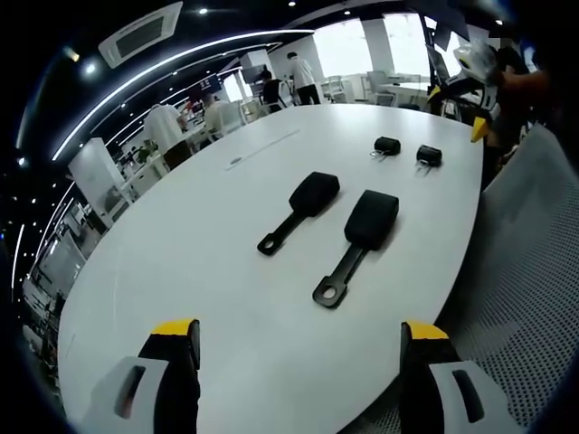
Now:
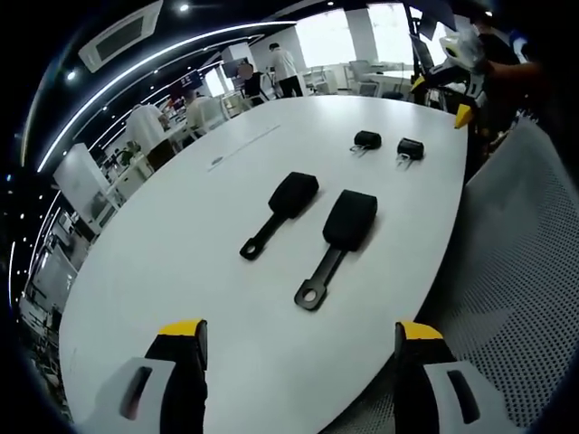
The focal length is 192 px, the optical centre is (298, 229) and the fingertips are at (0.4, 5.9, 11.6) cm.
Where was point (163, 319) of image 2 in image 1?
[168, 313]
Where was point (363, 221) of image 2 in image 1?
[384, 222]
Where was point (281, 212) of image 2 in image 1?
[302, 210]
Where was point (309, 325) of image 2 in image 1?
[327, 323]
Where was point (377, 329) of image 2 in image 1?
[395, 330]
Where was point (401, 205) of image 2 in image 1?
[420, 209]
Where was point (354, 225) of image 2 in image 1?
[376, 224]
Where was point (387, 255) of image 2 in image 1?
[408, 256]
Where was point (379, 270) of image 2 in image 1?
[400, 270]
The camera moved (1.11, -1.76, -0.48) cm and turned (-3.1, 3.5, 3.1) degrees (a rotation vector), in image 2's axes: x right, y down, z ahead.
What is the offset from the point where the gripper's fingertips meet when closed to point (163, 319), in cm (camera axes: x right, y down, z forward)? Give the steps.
Same point in image 1: (168, 313)
Lens distortion: too large to triangulate
Depth by eye ≈ 22.4 cm
Right of the camera ≈ -21.4 cm
Down from the camera ≈ 14.2 cm
From the fingertips = (right, down, depth) - fingertips = (-21.4, 14.2, 22.4) - (0.4, 5.9, 11.6) = (-21.8, 8.3, 10.8) cm
Is that point where the fingertips would close? no
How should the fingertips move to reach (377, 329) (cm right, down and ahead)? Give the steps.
Same point in image 1: (395, 330)
Lens distortion: large, but it mostly cancels out here
With the camera's turn undone = (395, 330) rotated by (3.1, -3.5, -3.1) degrees = (383, 310)
Disparity in y = 310 - 329 = -19 px
Pixels from centre = 310 - 229 = 81 px
Depth = (focal length * move down - pixels from centre * move ahead) / disparity = (192 * (-1.76) - 81 * (-0.48)) / (-19) = (-337.92 - (-38.88)) / (-19) = -299.04 / (-19) = 15.7 cm
Right of the camera ≈ 7.7 cm
Down from the camera ≈ 9.7 cm
From the fingertips = (right, down, depth) - fingertips = (7.7, 9.7, 15.7) - (0.4, 5.9, 11.6) = (7.3, 3.8, 4.1) cm
Is that point where the fingertips would close? no
